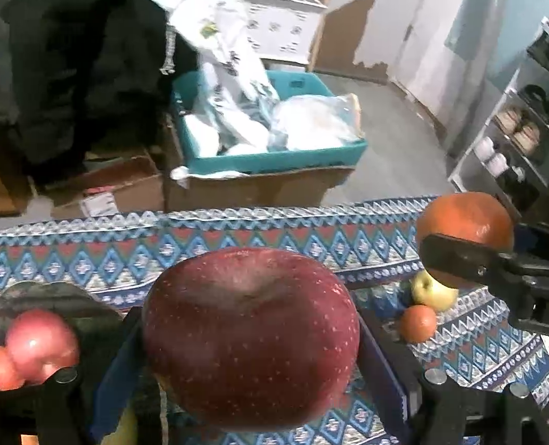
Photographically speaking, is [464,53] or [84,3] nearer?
[84,3]

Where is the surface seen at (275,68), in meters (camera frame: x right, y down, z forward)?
(0.008, -0.381, 0.720)

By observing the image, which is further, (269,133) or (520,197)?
(520,197)

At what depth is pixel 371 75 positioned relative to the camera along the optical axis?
1734 millimetres

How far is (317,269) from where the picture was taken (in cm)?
10.0

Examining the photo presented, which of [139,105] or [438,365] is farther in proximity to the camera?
[139,105]

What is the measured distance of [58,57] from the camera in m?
0.34

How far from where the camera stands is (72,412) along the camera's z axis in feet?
0.18

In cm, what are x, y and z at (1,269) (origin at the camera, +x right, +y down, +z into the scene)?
(-31.3, 5.4, 26.3)

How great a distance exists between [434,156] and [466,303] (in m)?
1.18

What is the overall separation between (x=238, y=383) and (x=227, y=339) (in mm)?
12

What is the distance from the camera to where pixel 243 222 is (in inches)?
14.79

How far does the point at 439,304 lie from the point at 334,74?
1.65 metres

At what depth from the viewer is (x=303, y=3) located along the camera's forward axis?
59.2cm

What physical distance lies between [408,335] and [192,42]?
0.50m

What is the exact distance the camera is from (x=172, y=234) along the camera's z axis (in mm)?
331

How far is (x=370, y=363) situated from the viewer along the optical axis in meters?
0.09

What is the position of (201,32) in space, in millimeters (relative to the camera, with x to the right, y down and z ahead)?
(-104, -289, 411)

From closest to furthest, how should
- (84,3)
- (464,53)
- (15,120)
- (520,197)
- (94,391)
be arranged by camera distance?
(94,391), (84,3), (15,120), (520,197), (464,53)

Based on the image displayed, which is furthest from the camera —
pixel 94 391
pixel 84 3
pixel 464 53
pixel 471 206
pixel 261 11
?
pixel 464 53

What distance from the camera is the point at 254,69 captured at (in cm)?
60.4

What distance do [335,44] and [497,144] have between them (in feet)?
3.28

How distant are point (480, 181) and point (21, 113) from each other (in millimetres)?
1519
